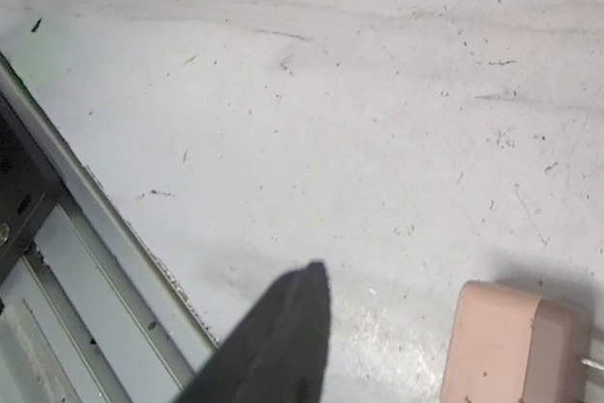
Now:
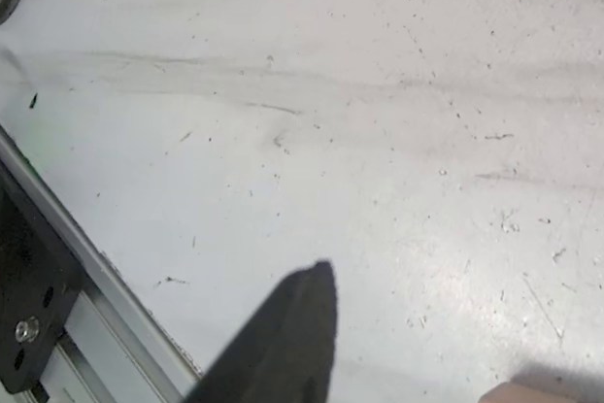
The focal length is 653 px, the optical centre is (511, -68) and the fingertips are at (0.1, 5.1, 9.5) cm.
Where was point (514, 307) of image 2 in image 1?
[503, 215]
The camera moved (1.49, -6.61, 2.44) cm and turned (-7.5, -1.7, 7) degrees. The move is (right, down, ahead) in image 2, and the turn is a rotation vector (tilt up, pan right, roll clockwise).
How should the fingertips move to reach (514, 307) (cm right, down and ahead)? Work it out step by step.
Same point in image 1: (503, 215)
Lens distortion: small
Without the rotation = (503, 215) rotated by (7.5, 1.7, -7) degrees = (550, 117)
Parallax in y = 117 - 307 = -190 px
Pixels from centre = 117 - (-68) = 185 px
Depth = (focal length * move down - pixels from centre * move ahead) / parallax = (653 * (-6.61) - 185 * 2.44) / (-190) = (-4316.33 - 451.4) / (-190) = -4767.73 / (-190) = 25.1 cm
Right of the camera ~ 0.1 cm
Down from the camera ~ 13.4 cm
From the fingertips = (right, down, depth) - fingertips = (0.1, 13.4, 25.1) - (0.1, 5.1, 9.5) = (0.0, 8.3, 15.6) cm
Between the fingers? no
